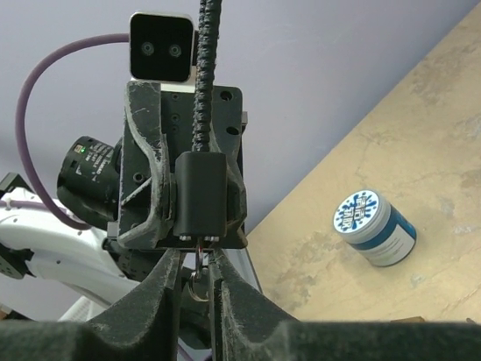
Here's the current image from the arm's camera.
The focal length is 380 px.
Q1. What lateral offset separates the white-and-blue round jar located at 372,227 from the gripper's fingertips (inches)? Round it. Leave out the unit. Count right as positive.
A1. 7

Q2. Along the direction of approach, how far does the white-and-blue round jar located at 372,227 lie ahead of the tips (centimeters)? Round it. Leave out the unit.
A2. 16

